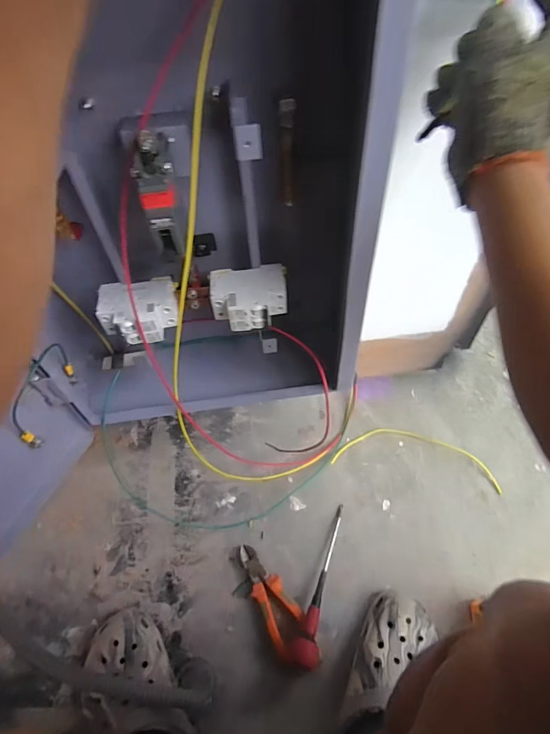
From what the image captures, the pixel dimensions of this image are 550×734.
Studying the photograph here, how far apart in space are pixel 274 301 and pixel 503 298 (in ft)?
0.777

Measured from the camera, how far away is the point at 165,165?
1.079ft

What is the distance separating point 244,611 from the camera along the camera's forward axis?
0.632 meters

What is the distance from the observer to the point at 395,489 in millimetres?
718

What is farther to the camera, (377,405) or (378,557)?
(377,405)

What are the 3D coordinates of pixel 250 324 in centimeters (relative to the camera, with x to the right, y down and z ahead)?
(-2.8, -4.9, 47.2)

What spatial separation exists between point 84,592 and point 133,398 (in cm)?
33.3

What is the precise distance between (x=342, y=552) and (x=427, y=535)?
0.476 feet

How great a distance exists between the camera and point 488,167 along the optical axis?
27.2 centimetres

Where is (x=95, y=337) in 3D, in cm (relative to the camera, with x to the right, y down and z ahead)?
(-27.3, -4.5, 62.0)

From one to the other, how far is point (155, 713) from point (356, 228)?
61.6 cm

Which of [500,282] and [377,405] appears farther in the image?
[377,405]

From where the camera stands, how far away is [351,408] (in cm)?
77.5

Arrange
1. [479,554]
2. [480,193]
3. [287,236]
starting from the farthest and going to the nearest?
[479,554]
[287,236]
[480,193]

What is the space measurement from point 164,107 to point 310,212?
0.670ft

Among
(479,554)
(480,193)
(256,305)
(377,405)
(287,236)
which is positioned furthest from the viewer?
(377,405)

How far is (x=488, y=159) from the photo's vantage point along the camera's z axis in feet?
0.886

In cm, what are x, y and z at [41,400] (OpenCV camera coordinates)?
(-27.2, 3.8, 47.8)

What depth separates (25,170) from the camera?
13.5 centimetres

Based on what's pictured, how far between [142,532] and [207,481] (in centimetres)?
13.0

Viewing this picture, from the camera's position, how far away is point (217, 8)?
28.5 cm

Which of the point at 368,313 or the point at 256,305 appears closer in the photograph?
the point at 256,305

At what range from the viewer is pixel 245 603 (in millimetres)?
637
